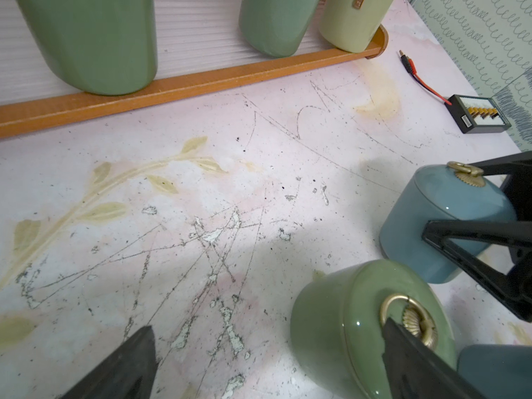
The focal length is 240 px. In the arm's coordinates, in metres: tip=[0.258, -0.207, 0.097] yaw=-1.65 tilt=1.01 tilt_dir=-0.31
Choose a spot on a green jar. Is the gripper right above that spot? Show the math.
Green jar: at (94, 37)
Where the gripper would land: (230, 341)
Gap right in the image ~ -0.110 m
Gap up in the image ~ 0.150 m
Image right, in the arm's axes = (cos(yaw), sin(yaw)) = (cos(-1.65), sin(-1.65)) = (-0.079, -0.997)
Image up, in the arm's axes = (-sin(yaw), cos(yaw)) = (0.997, -0.079)
Move = gap right * image right + gap up * image up = -0.110 * (-0.079, -0.997) + 0.150 * (0.997, -0.079) = (0.158, 0.098) m
Target = tip + move = (0.258, -0.207) + (0.158, 0.098) = (0.416, -0.109) m
Distance to move = sqrt(0.158**2 + 0.098**2) = 0.186 m
Lined up (within 0.02 m)? 0.186 >= 0.02, so no
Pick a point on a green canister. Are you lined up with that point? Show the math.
Green canister: at (352, 18)
Where the gripper would land: (230, 341)
Gap right in the image ~ 0.112 m
Gap up in the image ~ 0.333 m
Image right, in the arm's axes = (cos(yaw), sin(yaw)) = (cos(-1.65), sin(-1.65)) = (-0.079, -0.997)
Image up, in the arm's axes = (-sin(yaw), cos(yaw)) = (0.997, -0.079)
Move = gap right * image right + gap up * image up = 0.112 * (-0.079, -0.997) + 0.333 * (0.997, -0.079) = (0.323, -0.138) m
Target = tip + move = (0.258, -0.207) + (0.323, -0.138) = (0.581, -0.345) m
Distance to move = sqrt(0.323**2 + (-0.138)**2) = 0.351 m
Lined up (within 0.02 m)? 0.351 >= 0.02, so no
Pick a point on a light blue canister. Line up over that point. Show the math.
Light blue canister: at (446, 192)
Where the gripper would land: (230, 341)
Gap right in the image ~ 0.142 m
Gap up in the image ~ 0.094 m
Image right, in the arm's axes = (cos(yaw), sin(yaw)) = (cos(-1.65), sin(-1.65)) = (-0.079, -0.997)
Image up, in the arm's axes = (-sin(yaw), cos(yaw)) = (0.997, -0.079)
Move = gap right * image right + gap up * image up = 0.142 * (-0.079, -0.997) + 0.094 * (0.997, -0.079) = (0.082, -0.149) m
Target = tip + move = (0.258, -0.207) + (0.082, -0.149) = (0.340, -0.356) m
Distance to move = sqrt(0.082**2 + (-0.149)**2) = 0.170 m
Lined up to begin with (within 0.02 m)? 0.170 >= 0.02, so no
